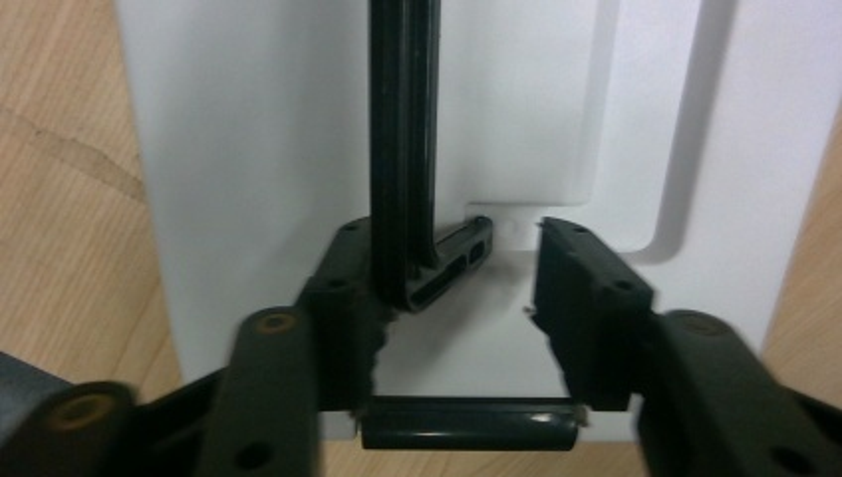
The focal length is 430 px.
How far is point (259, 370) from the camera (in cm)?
6.1
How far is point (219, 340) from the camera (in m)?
0.126
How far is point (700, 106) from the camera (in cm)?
10.7
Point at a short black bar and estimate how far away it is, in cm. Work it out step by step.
Pixel: (467, 426)
Edge pixels: (368, 423), (578, 423)
Span in the image = 578 - 368 = 210 px
Actual span ≈ 6.4 cm
Distance = focal length × actual span / span in the image = 430 × 6.4 / 210 = 13.1 cm
